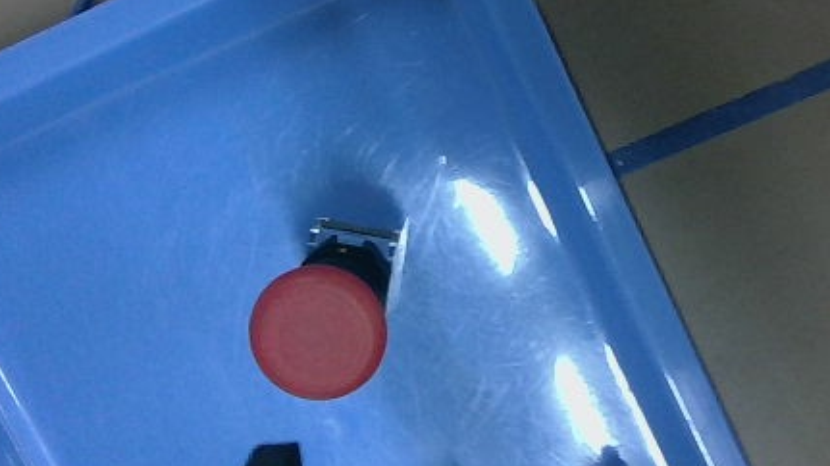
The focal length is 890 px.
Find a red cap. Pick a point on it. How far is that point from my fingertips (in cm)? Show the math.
Where the fingertips would meet: at (569, 458), depth ≈ 16.0 cm
Red cap: at (316, 318), depth ≈ 23.5 cm
Ahead = object depth - fingertip depth = 23.5 - 16.0 = 7.5 cm
Right of the fingertips ≈ -6.1 cm
Down from the fingertips ≈ -1.0 cm
Total distance = √(ahead² + right² + down²) = √(7.5² + (-6.1)² + (-1.0)²) = 9.7 cm
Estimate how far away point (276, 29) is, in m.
0.28
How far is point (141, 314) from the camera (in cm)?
30.5
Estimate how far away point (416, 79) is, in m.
0.29
